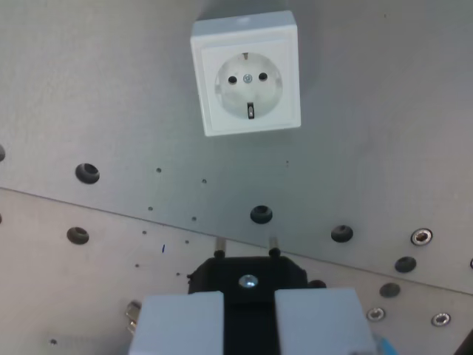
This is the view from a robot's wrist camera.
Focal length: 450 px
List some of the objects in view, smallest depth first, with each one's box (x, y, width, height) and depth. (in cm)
white power socket: [191, 11, 110, 125]; 27.1 cm
metal screw: [411, 229, 21, 17]; 37.8 cm
metal screw: [125, 300, 16, 34]; 40.7 cm
metal screw: [367, 308, 19, 14]; 41.9 cm
metal screw: [431, 313, 20, 14]; 42.4 cm

